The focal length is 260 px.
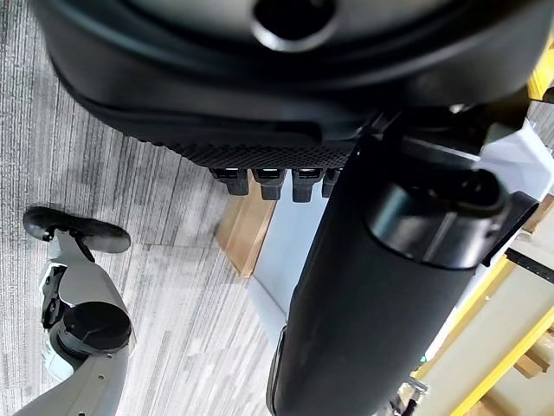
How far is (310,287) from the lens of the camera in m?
0.072

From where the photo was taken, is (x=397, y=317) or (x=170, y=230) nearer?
(x=397, y=317)

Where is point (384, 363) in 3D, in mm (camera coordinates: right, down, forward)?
(25, 37, 70)

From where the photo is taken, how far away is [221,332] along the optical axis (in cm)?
90.4

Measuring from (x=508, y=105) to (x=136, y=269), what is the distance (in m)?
0.733

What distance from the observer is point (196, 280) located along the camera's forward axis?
2.432ft

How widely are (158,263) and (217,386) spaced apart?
2.227 feet

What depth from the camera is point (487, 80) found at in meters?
0.043

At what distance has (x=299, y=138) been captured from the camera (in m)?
0.062

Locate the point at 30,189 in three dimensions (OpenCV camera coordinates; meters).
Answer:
(-0.479, -0.060, 0.476)

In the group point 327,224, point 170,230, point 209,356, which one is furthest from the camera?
point 209,356

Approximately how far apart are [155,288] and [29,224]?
0.968 ft

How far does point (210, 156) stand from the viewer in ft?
0.285

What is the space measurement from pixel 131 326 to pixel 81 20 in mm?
386

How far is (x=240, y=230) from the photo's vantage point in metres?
0.609

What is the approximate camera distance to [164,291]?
27.72 inches

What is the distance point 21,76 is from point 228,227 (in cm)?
44.7

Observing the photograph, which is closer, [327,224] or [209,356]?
[327,224]

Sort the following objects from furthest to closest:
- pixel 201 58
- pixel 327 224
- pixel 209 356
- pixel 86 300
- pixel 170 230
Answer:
pixel 209 356
pixel 170 230
pixel 86 300
pixel 327 224
pixel 201 58

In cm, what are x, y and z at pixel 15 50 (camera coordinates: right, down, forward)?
(-42.6, -26.5, 38.6)

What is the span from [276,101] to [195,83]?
15mm

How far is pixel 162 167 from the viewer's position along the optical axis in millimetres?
555

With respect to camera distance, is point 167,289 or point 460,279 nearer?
point 460,279
